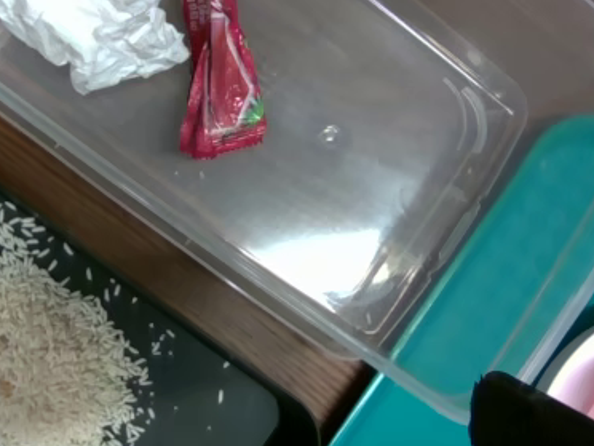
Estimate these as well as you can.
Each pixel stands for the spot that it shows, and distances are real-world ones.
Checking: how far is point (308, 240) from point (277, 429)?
10.3 cm

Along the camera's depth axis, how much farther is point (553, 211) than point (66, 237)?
7.5 cm

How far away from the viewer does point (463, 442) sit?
31.1 cm

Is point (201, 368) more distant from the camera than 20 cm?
yes

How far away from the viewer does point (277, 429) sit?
28.3 cm

